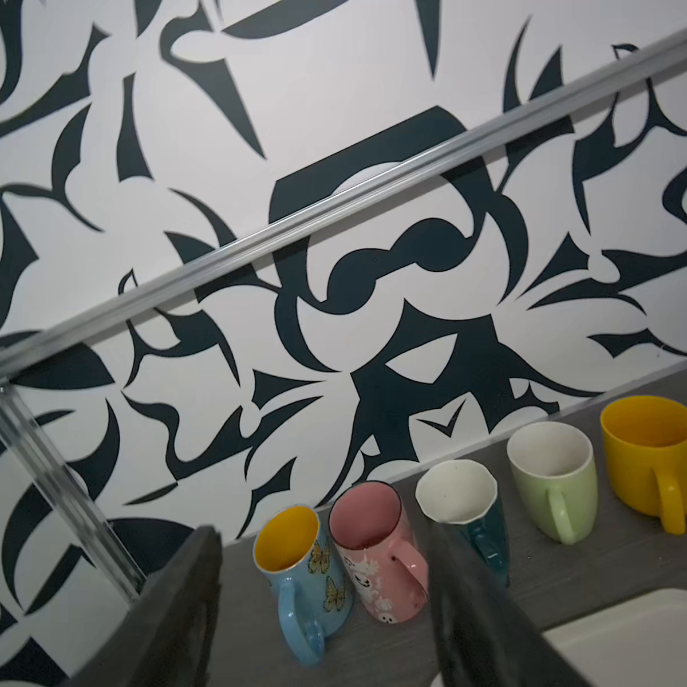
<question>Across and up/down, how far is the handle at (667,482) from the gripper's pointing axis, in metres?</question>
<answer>right by 0.330 m, then down by 0.197 m</answer>
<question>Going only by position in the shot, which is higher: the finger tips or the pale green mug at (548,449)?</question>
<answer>the pale green mug at (548,449)</answer>
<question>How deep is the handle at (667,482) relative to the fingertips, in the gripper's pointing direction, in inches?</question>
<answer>7.8 in</answer>
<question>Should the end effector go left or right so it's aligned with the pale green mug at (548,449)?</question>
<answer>right</answer>
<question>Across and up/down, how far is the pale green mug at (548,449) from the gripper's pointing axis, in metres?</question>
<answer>right by 0.269 m, then down by 0.230 m</answer>
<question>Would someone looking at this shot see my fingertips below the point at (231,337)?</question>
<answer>yes</answer>
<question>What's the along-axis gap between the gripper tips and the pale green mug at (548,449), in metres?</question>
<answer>0.276 m</answer>
